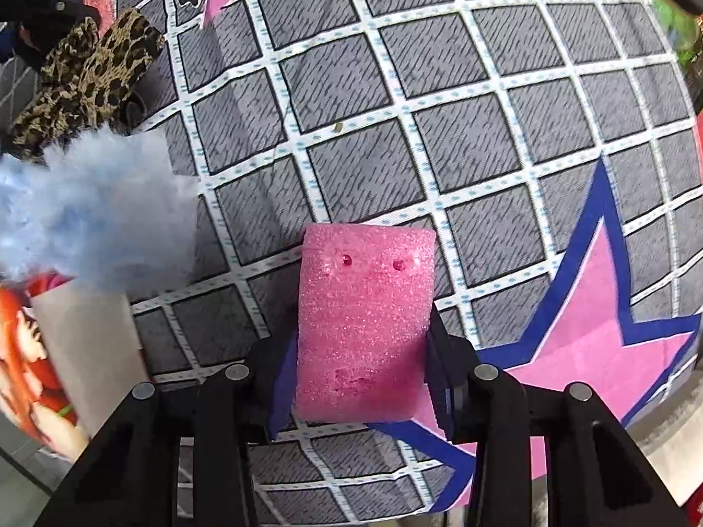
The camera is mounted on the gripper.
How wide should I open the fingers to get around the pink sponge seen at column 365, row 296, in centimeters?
Probably around 4.2 cm.

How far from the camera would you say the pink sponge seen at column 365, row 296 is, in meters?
The depth is 0.100 m.

